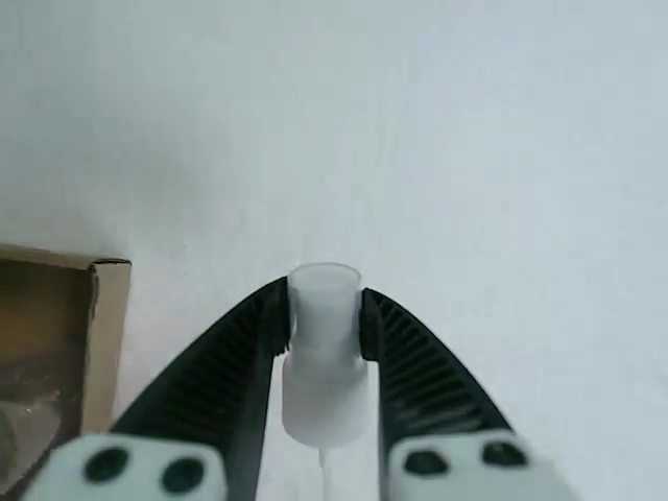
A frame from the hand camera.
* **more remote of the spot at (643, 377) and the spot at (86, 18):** The spot at (643, 377).
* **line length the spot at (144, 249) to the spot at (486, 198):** 190 millimeters.
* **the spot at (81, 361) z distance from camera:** 237 millimeters.
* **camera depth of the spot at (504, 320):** 271 millimeters.
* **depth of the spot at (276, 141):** 255 millimeters.
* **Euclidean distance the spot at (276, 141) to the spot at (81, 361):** 150 millimeters.
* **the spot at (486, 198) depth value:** 272 millimeters.
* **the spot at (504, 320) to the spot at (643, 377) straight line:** 95 millimeters.
